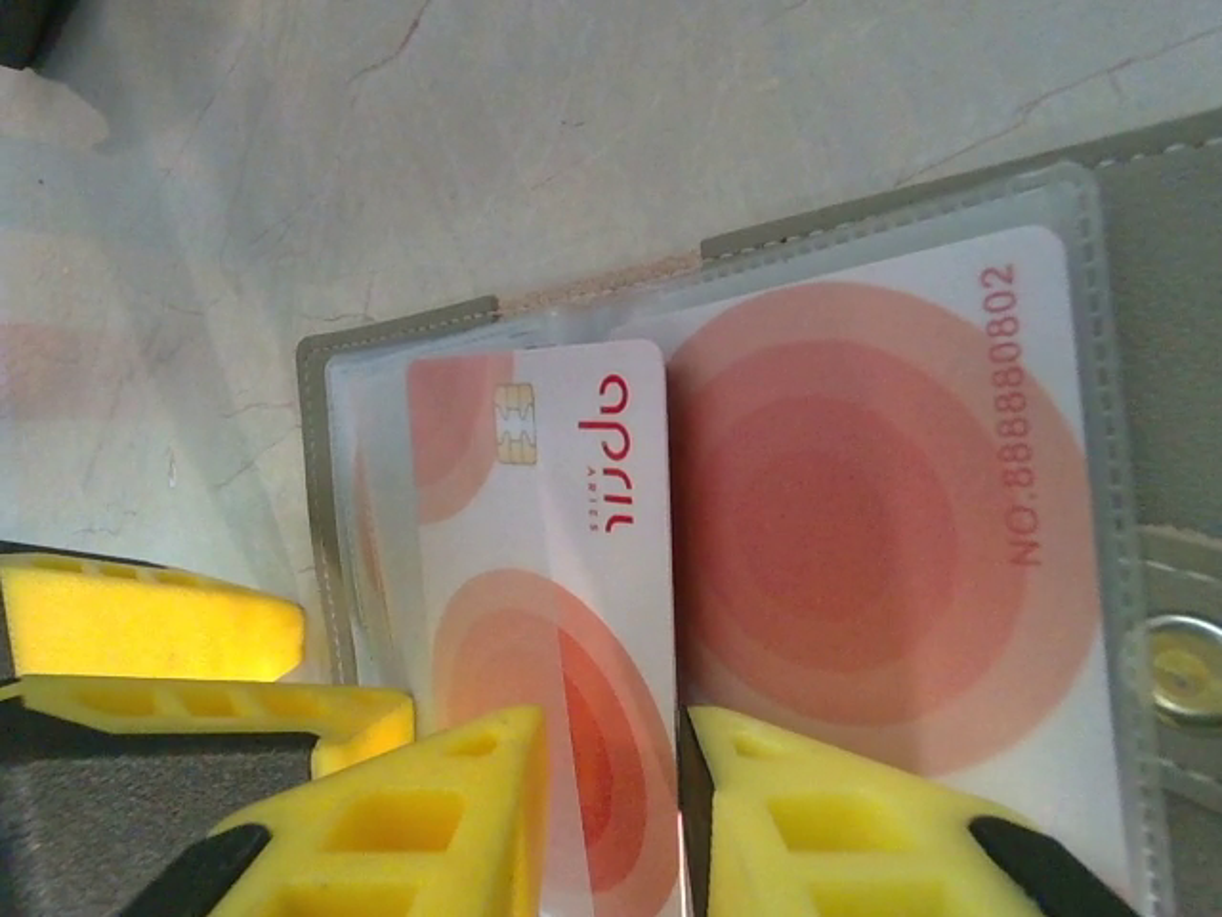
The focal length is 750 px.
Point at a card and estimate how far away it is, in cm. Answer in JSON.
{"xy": [888, 600], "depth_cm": 8.1}
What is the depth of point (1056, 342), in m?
0.071
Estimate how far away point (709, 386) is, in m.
0.095
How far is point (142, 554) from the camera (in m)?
0.255
